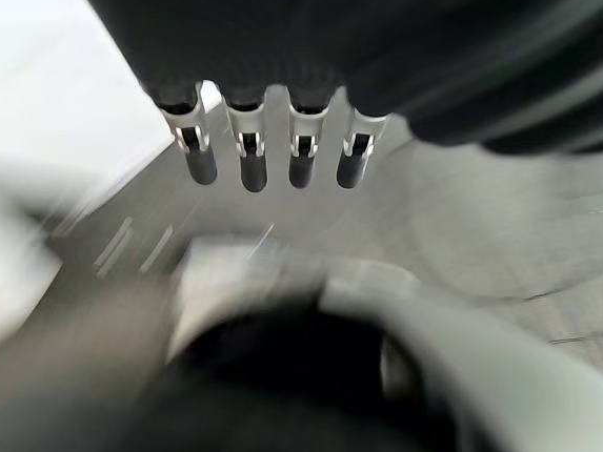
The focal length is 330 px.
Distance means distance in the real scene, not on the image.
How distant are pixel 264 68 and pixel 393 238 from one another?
26.52 inches

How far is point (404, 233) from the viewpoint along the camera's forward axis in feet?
2.314

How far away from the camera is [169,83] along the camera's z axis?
0.074 metres

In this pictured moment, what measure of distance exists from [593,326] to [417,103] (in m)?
1.020

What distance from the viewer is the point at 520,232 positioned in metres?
0.720

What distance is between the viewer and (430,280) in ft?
2.397

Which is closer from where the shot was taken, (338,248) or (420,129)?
(420,129)

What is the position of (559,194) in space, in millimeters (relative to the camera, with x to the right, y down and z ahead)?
(554, -66, 708)

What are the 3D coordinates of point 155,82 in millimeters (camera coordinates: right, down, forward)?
(-32, -31, 74)

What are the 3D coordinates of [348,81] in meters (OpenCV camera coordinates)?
(0.010, -0.029, 0.069)

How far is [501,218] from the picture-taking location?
711 mm

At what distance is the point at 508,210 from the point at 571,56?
767 millimetres

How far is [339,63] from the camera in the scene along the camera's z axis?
0.064 meters

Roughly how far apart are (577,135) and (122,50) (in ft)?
0.328

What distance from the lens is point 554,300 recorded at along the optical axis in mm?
756

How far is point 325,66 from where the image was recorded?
2.56 inches

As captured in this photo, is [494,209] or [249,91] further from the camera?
[494,209]

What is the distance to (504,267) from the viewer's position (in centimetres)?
73.4

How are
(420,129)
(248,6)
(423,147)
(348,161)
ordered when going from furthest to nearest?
1. (423,147)
2. (348,161)
3. (420,129)
4. (248,6)

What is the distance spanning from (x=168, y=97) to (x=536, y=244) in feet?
2.795

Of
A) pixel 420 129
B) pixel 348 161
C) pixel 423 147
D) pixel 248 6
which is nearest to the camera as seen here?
pixel 248 6

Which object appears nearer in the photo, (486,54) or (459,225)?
(486,54)
